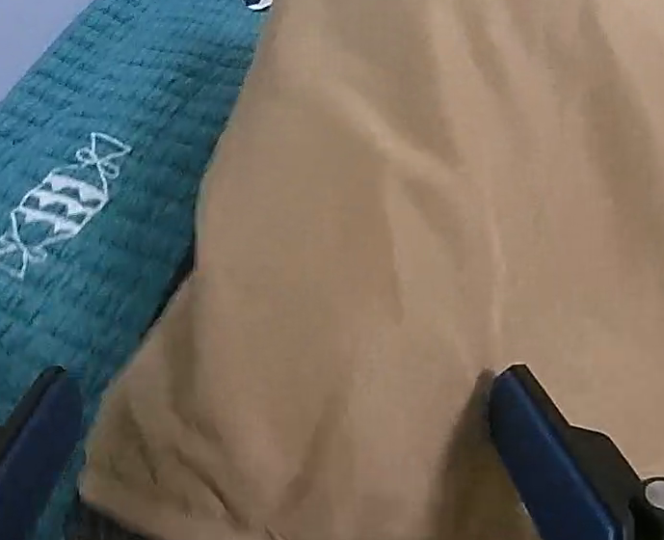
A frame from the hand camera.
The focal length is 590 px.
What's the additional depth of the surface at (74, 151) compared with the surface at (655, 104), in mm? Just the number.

161

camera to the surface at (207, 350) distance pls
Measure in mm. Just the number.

114

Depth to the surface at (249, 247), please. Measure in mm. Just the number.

120

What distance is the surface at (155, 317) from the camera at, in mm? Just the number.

258

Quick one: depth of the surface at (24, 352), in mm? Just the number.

236

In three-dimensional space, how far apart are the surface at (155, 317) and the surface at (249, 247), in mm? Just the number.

153

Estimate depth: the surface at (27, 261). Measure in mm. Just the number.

259

